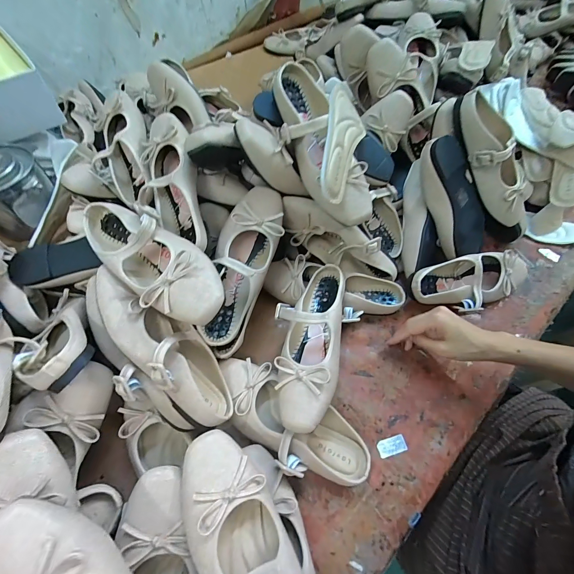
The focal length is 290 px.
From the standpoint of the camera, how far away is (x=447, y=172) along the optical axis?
482mm

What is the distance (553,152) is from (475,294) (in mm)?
326

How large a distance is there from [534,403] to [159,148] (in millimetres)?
726

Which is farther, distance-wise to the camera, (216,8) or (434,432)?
(216,8)

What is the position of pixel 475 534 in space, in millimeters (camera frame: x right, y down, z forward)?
(260, 341, 402)

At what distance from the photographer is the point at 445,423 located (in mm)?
425

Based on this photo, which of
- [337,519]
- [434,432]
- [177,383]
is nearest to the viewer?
[177,383]

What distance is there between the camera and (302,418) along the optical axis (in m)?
0.34

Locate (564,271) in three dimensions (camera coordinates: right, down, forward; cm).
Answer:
(54.4, -3.0, 57.1)

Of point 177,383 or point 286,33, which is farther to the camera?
point 286,33

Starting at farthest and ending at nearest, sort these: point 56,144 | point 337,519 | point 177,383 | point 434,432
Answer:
point 56,144 > point 434,432 > point 337,519 > point 177,383

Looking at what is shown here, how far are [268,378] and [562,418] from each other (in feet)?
1.54

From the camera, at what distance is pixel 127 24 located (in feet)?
2.60

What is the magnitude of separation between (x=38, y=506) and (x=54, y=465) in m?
0.06

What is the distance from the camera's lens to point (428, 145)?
0.47 m

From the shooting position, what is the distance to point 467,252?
513 millimetres

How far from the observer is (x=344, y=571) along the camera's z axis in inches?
13.36

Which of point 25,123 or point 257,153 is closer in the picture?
point 257,153

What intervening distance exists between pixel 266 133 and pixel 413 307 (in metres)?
0.36

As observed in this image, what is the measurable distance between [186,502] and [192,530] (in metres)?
0.02

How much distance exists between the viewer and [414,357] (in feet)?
1.55

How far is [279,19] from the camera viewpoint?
1026 millimetres

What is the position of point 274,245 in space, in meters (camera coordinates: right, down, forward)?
(-0.018, -0.059, 0.417)
